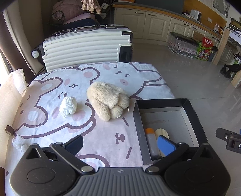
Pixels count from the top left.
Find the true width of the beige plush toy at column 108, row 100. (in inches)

I'd say 4.4 in.

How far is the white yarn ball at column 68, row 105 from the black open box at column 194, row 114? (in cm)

It comes to 42.1 cm.

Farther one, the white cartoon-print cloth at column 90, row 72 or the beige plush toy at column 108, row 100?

The farther one is the white cartoon-print cloth.

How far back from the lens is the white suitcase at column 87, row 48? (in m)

It's 0.485 m away.

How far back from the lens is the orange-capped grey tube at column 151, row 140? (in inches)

Close to 11.3 in.

